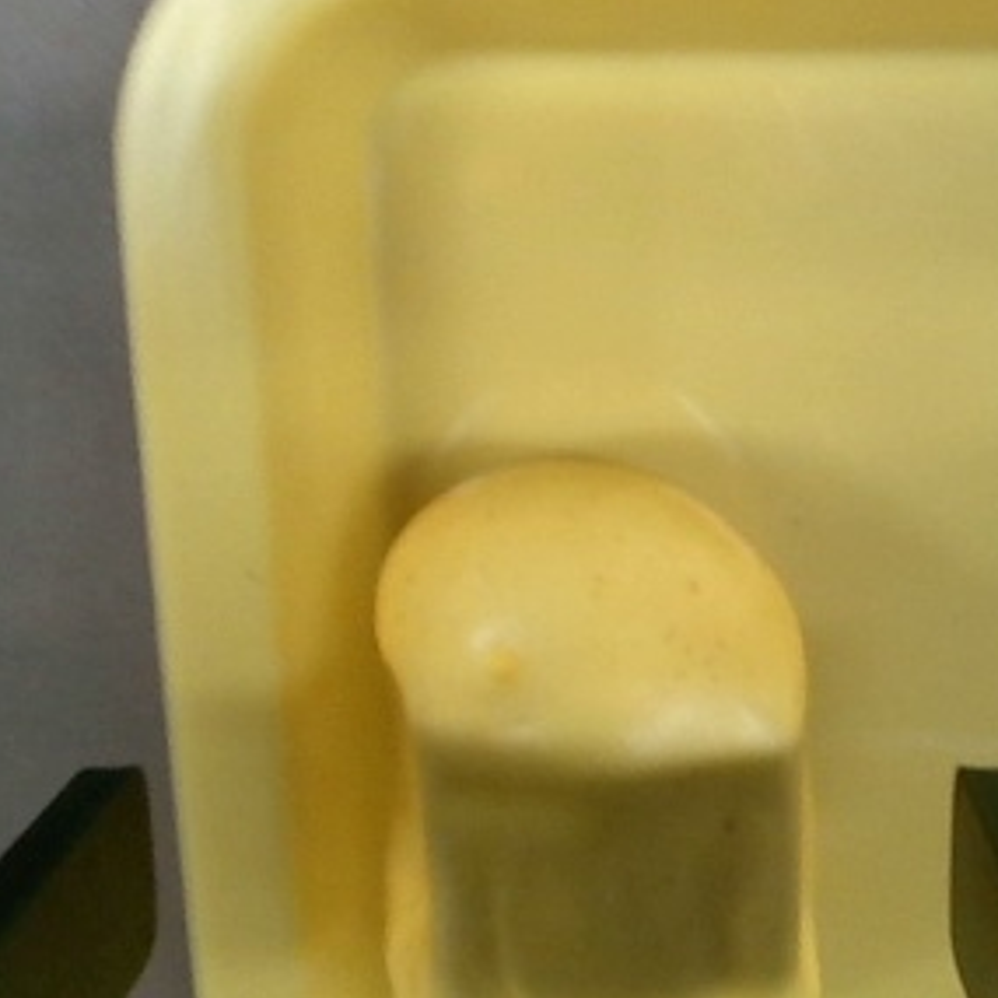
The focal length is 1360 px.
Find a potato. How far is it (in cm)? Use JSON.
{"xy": [579, 646], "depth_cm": 15.8}
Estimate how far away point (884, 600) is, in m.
0.193
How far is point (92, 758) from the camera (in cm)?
20.0
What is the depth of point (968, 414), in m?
0.188
